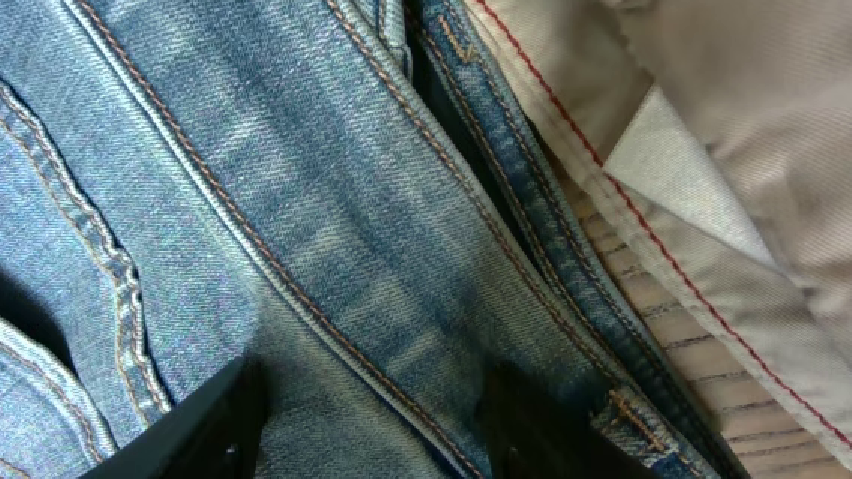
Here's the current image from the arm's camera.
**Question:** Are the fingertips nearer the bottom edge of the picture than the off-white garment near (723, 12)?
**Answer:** yes

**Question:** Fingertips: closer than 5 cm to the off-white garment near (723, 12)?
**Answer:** no

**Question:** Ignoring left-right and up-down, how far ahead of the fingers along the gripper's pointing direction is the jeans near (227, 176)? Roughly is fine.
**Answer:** approximately 1 cm

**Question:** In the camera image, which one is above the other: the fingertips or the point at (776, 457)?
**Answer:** the fingertips

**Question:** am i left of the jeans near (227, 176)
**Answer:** no

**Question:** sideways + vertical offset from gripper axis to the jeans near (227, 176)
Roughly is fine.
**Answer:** 3 cm left and 4 cm up

